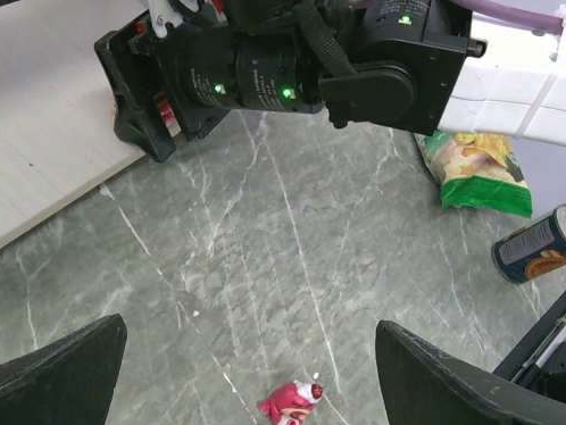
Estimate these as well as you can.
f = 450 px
the strawberry cake toy at <288, 406> width (real) (cm): 3.4
the strawberry cake toy at <288, 406> camera depth (cm): 40.1
